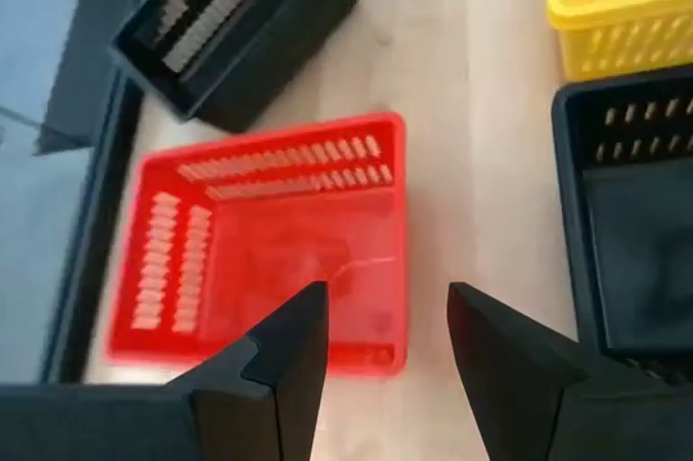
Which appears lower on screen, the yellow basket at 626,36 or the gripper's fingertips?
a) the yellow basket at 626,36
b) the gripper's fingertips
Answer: b
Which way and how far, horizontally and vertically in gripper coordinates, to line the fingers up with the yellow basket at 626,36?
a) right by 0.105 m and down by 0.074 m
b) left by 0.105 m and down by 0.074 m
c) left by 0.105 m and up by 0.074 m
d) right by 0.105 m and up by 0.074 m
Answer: d
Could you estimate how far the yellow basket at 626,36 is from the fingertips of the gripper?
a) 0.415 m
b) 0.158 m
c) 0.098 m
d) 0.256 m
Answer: b
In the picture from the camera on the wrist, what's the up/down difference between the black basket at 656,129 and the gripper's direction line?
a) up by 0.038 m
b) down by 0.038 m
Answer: a
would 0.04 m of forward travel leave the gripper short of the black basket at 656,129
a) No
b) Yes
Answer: b
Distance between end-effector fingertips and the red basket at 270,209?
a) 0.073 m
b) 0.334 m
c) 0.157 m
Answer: c
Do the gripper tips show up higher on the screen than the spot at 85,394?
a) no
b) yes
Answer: b
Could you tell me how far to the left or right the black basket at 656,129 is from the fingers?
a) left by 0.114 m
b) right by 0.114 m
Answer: b
